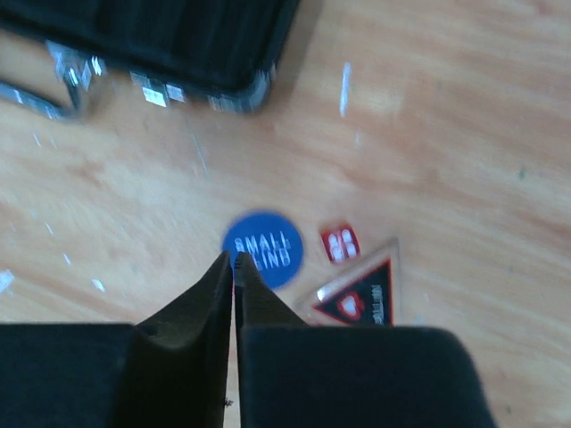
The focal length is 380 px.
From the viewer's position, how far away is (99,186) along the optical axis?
0.223 meters

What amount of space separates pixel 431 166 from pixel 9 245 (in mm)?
259

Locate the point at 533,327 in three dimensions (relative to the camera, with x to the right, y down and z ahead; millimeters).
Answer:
(140, 64, 229)

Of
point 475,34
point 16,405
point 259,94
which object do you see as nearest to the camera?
point 16,405

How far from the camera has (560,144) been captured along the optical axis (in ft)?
0.722

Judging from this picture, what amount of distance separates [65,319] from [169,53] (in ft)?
0.572

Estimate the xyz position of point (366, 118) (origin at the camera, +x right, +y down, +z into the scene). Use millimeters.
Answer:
(45, -54, 219)

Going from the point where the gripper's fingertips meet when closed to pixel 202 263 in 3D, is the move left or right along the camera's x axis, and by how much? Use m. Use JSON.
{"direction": "left", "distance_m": 0.031}

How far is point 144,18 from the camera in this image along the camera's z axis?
0.202 meters

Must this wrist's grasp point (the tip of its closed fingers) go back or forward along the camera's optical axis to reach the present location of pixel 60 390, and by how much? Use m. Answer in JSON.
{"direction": "back", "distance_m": 0.110}

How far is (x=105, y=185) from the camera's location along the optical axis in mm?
223

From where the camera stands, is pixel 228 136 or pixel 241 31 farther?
pixel 228 136

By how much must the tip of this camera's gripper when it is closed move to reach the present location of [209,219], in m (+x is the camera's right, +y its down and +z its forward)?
(-0.026, -0.015, 0.076)

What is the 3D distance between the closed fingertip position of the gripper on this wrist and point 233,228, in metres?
0.076

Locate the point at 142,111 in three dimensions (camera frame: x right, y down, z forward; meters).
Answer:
(-0.085, -0.060, 0.219)

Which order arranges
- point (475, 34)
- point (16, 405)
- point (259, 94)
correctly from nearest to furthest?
point (16, 405) → point (259, 94) → point (475, 34)

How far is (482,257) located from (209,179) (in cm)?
16.2

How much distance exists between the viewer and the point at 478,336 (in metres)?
0.036

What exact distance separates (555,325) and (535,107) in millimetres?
123

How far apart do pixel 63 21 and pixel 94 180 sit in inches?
3.48

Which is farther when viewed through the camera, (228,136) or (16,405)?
(228,136)

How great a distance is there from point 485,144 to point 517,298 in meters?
0.089

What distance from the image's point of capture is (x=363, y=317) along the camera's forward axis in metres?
0.226

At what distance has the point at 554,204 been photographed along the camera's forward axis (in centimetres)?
22.3

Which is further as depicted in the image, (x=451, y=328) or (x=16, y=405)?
(x=451, y=328)

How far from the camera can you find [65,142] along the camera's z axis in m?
0.220

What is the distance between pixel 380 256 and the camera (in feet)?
0.734
